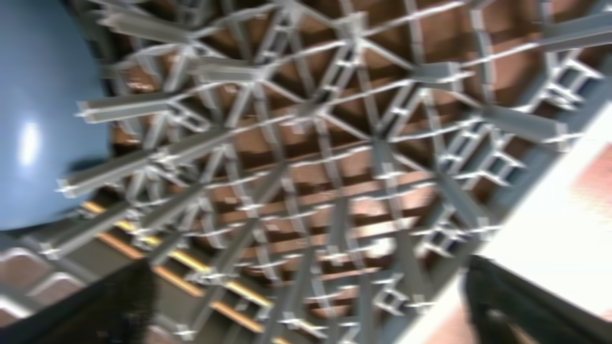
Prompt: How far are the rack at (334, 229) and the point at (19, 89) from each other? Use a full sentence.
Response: Between the rack at (334, 229) and the point at (19, 89), the distance is 20.4 centimeters.

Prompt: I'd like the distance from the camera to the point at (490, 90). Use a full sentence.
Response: The camera is separated from the point at (490, 90) by 21.0 centimeters.

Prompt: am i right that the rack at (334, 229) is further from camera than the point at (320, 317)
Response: No

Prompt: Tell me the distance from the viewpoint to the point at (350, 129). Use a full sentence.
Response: The point at (350, 129) has a depth from the camera of 22.5 centimeters.

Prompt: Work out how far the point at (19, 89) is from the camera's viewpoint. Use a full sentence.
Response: The z-distance from the camera to the point at (19, 89) is 17.2 centimeters.

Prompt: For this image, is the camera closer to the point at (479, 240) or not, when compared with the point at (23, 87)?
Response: No

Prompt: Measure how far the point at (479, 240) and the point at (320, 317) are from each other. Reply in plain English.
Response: Straight-line distance, the point at (479, 240) to the point at (320, 317): 15.5 centimeters.

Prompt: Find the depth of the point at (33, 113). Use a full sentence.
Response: Measured from the camera, the point at (33, 113) is 17.7 centimeters away.

